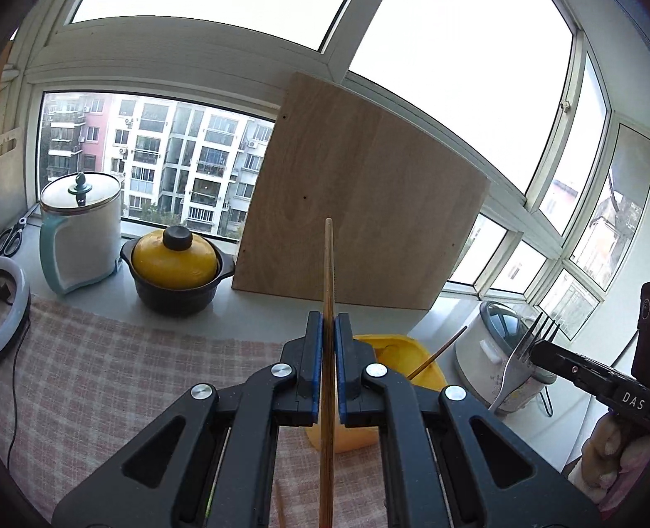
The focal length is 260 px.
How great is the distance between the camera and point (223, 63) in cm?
27.8

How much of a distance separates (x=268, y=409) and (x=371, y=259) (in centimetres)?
49.3

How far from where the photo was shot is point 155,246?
0.327m

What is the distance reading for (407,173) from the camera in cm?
45.7

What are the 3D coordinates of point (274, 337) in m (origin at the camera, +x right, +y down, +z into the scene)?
(-0.086, 0.125, 0.416)

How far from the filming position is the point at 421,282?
0.629m

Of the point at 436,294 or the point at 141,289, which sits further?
the point at 436,294

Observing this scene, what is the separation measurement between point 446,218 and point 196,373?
580 millimetres

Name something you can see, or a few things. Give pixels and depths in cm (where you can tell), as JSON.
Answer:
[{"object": "ring light", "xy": [9, 317]}, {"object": "holder", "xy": [392, 346], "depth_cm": 31.2}, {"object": "yellow-lidded black pot", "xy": [176, 271], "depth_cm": 32.4}, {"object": "wooden chopstick", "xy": [327, 267]}, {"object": "leaning wooden board", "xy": [363, 201], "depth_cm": 46.1}, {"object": "white kettle", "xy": [80, 234]}]

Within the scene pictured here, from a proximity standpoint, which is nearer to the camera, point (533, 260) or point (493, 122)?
point (493, 122)

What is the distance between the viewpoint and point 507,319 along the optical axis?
479 millimetres

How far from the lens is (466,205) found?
0.542m

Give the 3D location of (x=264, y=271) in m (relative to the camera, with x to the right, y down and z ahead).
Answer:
(-0.114, 0.015, 0.474)

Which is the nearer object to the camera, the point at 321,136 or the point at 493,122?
the point at 321,136

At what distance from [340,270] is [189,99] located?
44.4 cm

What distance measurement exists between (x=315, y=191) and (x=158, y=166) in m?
0.325

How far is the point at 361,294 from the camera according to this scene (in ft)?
1.902

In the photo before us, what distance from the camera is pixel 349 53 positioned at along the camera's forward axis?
335 millimetres
